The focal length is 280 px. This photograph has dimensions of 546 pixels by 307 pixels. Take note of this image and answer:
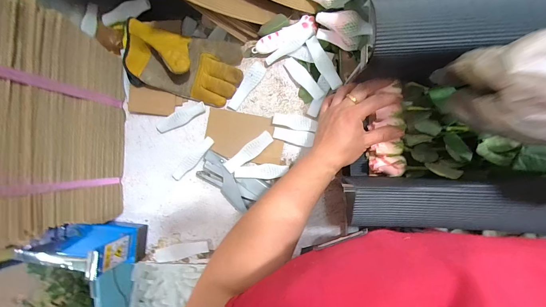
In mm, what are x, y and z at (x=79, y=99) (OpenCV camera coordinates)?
(-278, -78, 397)

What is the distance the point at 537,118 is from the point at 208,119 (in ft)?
1.387

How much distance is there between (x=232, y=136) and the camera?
1.581ft

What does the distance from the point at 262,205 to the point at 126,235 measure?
0.276 meters

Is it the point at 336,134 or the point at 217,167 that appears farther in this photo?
the point at 217,167

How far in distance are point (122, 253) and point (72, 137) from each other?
0.194 meters

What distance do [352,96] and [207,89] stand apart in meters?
0.248

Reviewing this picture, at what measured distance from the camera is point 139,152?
49.9cm

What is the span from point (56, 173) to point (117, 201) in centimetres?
14.3

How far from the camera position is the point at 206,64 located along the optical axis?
1.524ft

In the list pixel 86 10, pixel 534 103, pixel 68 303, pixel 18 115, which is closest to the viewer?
pixel 534 103

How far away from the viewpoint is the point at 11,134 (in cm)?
30.5

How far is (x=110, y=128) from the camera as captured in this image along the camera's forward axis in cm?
46.3

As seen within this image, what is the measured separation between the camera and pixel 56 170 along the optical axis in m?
0.360

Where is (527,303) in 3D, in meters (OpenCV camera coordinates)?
(0.129, 0.076, 0.140)

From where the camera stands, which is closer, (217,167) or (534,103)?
(534,103)

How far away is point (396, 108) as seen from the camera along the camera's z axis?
37.3 centimetres

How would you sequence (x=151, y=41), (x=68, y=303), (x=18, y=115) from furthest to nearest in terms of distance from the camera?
(x=68, y=303) > (x=151, y=41) > (x=18, y=115)

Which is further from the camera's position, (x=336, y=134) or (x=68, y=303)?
(x=68, y=303)

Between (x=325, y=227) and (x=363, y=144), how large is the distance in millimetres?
171

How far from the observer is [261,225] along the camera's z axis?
311 millimetres

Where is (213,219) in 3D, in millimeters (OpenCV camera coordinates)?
(-104, 116, 483)

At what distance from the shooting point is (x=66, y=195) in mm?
375
